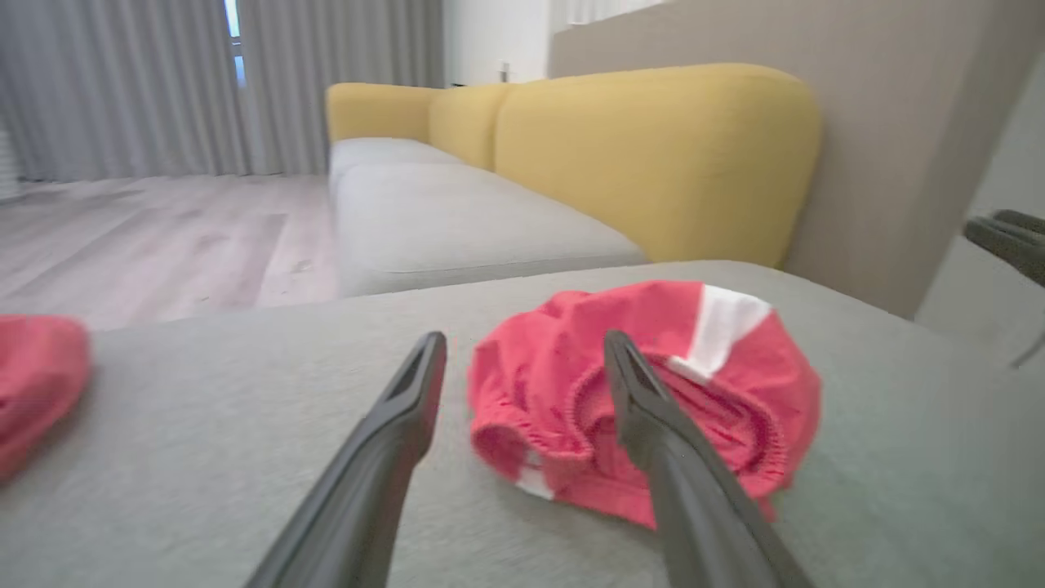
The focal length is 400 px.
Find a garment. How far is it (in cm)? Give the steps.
Position in the image: (705, 331)
Opposite edges: (473, 419), (820, 390)
Size in pixels = √((820 - 473)² + (419 - 390)²) = 348 px
Real size ≈ 17.4 cm
Depth = focal length · real size / size in pixels = 400 · 17.4 / 348 = 20.0 cm
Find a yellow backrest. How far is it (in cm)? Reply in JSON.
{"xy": [673, 149], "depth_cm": 77.1}
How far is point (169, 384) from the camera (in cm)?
26.4
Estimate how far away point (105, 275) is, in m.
1.29
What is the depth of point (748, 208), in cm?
76.5
